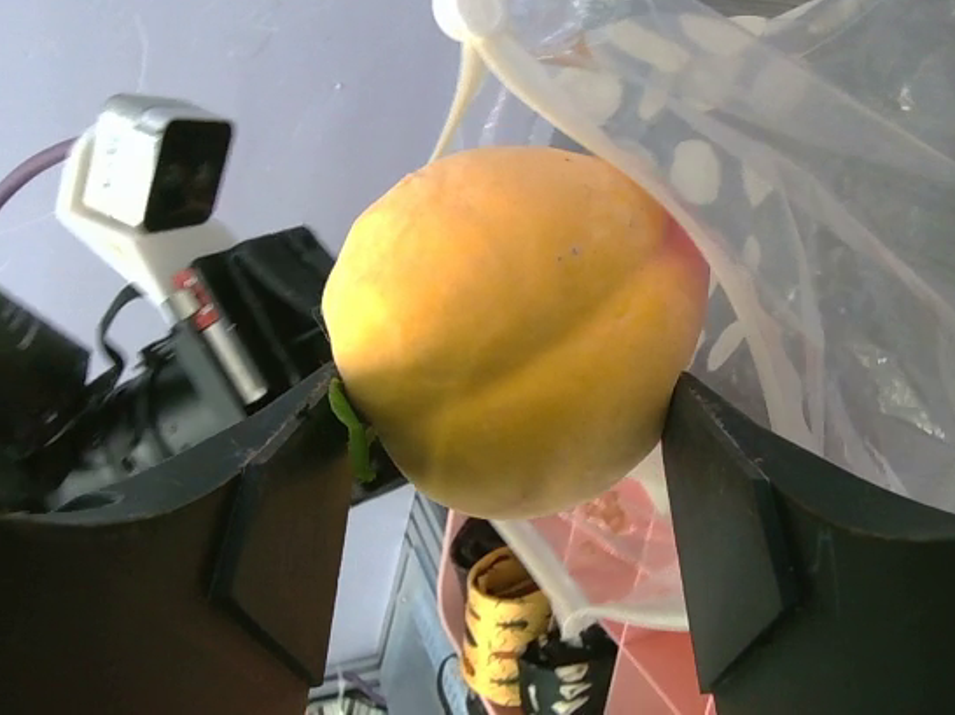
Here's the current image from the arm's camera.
Is the orange-yellow fruit's width under 90mm?
Answer: yes
